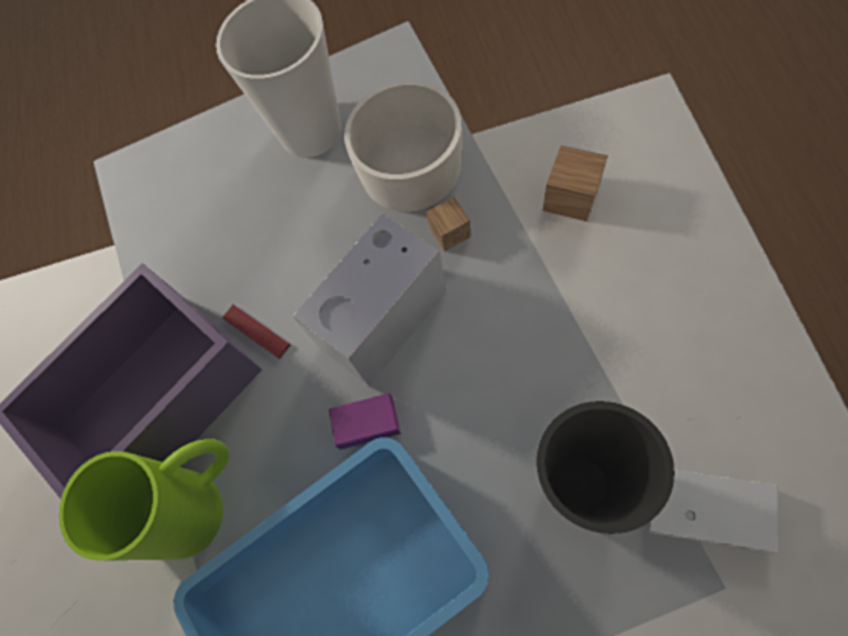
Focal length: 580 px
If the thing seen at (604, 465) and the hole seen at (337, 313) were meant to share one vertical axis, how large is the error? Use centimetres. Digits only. 21
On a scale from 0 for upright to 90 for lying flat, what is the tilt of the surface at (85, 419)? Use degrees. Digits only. 90
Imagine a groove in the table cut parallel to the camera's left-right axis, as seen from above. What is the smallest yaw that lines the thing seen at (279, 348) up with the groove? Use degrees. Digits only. 36
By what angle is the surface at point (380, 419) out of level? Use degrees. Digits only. 0
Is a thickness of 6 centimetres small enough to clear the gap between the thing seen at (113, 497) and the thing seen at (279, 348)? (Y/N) Y
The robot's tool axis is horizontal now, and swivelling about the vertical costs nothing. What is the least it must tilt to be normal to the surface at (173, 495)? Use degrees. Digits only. 0
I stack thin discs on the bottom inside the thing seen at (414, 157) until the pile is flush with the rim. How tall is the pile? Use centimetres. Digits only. 5
